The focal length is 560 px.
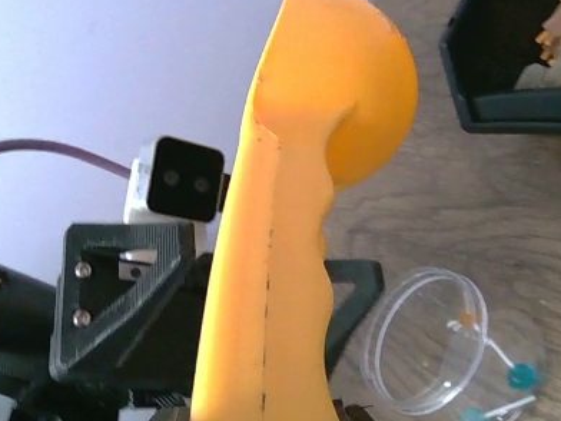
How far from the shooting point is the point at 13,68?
0.67 m

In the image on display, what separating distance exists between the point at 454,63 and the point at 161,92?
43.9 centimetres

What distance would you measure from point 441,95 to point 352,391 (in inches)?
10.67

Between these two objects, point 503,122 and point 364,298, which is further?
point 503,122

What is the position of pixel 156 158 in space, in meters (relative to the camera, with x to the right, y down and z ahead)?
(-0.064, -0.027, 0.287)

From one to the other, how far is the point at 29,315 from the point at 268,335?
0.24 meters

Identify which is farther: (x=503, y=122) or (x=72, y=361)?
(x=503, y=122)

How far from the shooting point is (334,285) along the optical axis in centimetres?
26.7

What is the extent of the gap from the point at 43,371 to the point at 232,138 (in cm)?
51.1

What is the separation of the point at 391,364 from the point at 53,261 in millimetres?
482

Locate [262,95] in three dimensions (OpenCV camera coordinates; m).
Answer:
(-0.004, -0.028, 0.137)

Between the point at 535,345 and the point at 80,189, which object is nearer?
the point at 535,345

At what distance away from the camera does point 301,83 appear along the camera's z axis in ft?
0.47

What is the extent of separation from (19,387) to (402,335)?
26.4 centimetres

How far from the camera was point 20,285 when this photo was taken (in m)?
0.30

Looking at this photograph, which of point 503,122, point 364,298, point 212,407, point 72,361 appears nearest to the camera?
point 212,407

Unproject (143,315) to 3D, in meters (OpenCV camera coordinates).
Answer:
(-0.052, 0.040, 0.207)

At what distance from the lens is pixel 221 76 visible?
0.76m

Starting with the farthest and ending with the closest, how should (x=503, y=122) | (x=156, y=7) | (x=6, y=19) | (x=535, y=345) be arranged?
1. (x=156, y=7)
2. (x=6, y=19)
3. (x=503, y=122)
4. (x=535, y=345)

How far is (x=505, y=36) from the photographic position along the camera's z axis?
15.91 inches

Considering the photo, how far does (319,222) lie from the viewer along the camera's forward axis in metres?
0.12

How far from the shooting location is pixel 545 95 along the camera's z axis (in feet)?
1.09

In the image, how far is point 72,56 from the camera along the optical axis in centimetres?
68.8
